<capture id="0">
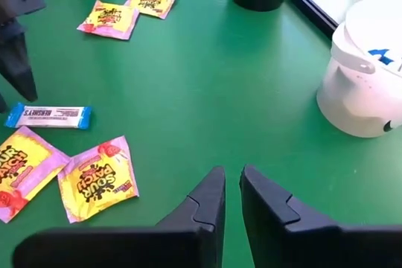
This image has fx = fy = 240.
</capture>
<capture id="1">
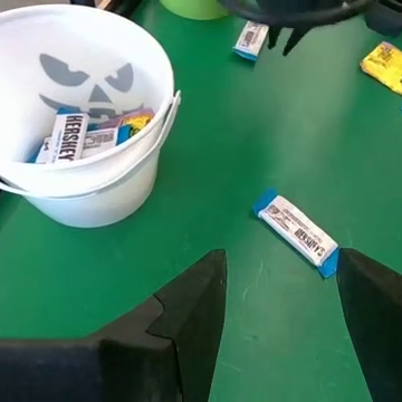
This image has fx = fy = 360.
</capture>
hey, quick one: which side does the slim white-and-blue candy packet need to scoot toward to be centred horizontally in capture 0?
right
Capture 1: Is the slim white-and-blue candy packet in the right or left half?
right
